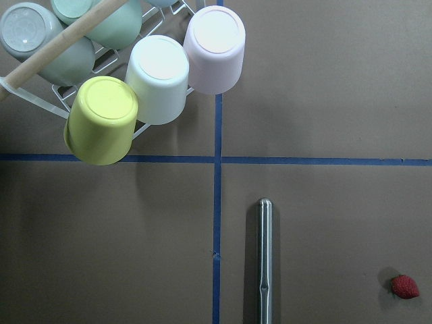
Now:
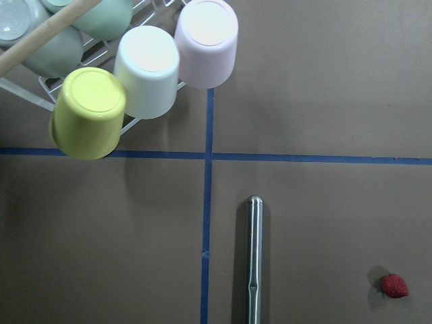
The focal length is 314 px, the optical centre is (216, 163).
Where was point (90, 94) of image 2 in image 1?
moved
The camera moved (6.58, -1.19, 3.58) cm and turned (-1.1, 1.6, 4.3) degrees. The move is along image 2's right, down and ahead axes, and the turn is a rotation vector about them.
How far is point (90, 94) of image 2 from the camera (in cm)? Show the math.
In image 1: it moved, so can't triangulate
Depth by eye ≈ 27.3 cm
